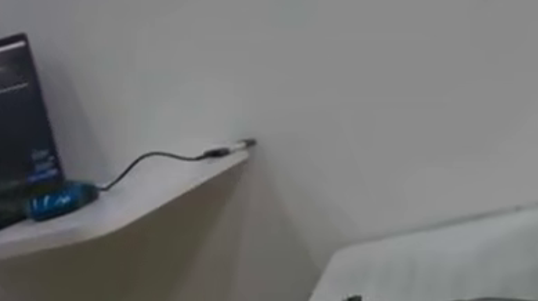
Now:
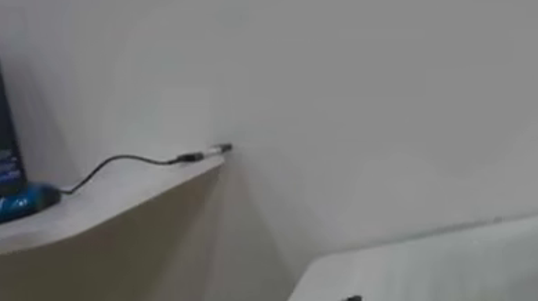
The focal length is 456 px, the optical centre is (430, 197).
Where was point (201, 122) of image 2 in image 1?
[225, 118]
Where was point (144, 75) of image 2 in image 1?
[170, 74]
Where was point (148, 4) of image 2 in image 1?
[172, 5]
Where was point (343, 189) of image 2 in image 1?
[364, 181]
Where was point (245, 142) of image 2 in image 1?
[266, 137]
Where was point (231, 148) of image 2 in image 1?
[255, 143]
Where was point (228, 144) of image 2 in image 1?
[252, 139]
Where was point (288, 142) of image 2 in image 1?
[310, 136]
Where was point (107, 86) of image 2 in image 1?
[135, 85]
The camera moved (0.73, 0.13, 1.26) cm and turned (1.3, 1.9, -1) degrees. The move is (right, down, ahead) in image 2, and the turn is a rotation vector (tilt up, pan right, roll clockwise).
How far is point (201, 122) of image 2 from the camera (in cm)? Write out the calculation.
Same point in image 1: (225, 118)
Lens distortion: small
Corrected for the turn = (225, 118) rotated by (-1.3, -1.9, 1) degrees = (209, 124)
Shift in x = 209 - 201 = 8 px, too small to triangulate
Estimated depth: about 71.2 cm
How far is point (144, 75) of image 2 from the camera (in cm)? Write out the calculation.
Same point in image 1: (170, 74)
Lens distortion: small
Corrected for the turn = (170, 74) rotated by (-1.3, -1.9, 1) degrees = (153, 78)
Shift in x = 153 - 144 = 9 px, too small to triangulate
Estimated depth: about 69.2 cm
